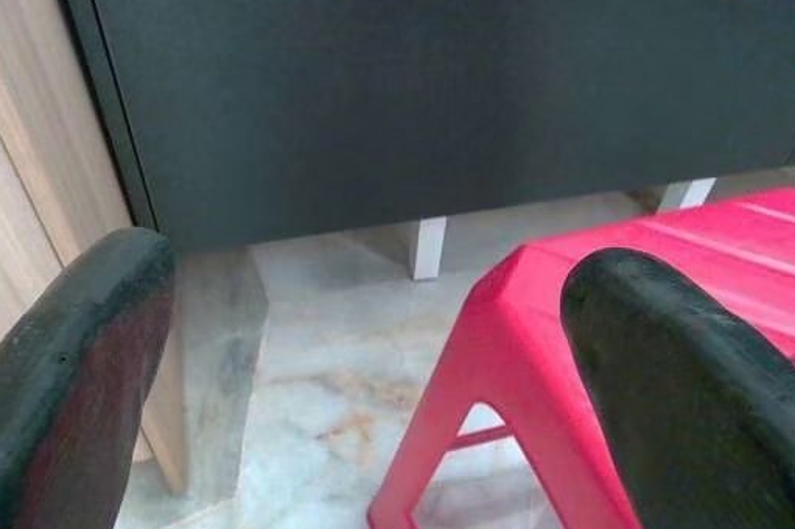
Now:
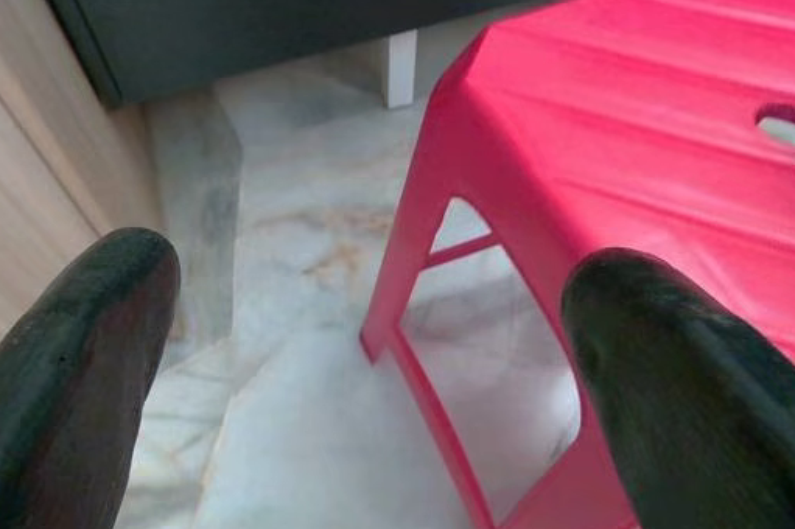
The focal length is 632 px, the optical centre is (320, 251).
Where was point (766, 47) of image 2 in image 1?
[788, 294]
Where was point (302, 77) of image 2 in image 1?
[333, 240]
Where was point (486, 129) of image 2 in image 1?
[518, 346]
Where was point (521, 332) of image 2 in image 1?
[536, 528]
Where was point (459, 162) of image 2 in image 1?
[489, 370]
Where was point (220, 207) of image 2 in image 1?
[239, 360]
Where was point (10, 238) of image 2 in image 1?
hidden
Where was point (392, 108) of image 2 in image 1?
[417, 279]
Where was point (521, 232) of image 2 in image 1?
[550, 454]
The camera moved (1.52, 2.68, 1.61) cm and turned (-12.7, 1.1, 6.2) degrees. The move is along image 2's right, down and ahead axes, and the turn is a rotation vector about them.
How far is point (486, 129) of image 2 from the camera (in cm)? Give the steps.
Same point in image 1: (518, 346)
Lens distortion: small
With the camera's turn undone = (518, 346) rotated by (12.7, -1.1, -6.2) degrees = (505, 184)
Disparity in y = 184 - 129 = 55 px
Pixels from centre = 184 - 251 = -67 px
Depth = (focal length · move down - pixels from centre · move ahead) / disparity = (632 · 2.68 - (-67) · 1.61) / 55 = (1693.76 - (-107.87)) / 55 = 1801.63 / 55 = 32.8 cm
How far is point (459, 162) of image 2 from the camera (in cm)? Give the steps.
Same point in image 1: (489, 370)
Lens distortion: small
With the camera's turn undone = (489, 370) rotated by (12.7, -1.1, -6.2) degrees = (478, 211)
Disparity in y = 211 - 162 = 49 px
Pixels from centre = 211 - 251 = -40 px
Depth = (focal length · move down - pixels from centre · move ahead) / disparity = (632 · 2.68 - (-40) · 1.61) / 49 = (1693.76 - (-64.4)) / 49 = 1758.16 / 49 = 35.9 cm
